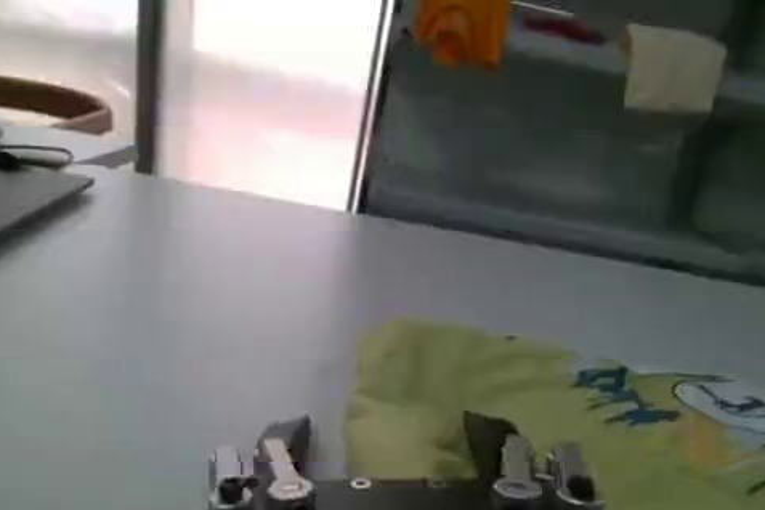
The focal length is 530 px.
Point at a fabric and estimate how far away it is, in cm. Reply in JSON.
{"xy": [679, 58], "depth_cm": 107.6}
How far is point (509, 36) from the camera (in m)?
1.079
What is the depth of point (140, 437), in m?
0.207
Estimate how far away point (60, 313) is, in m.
0.285
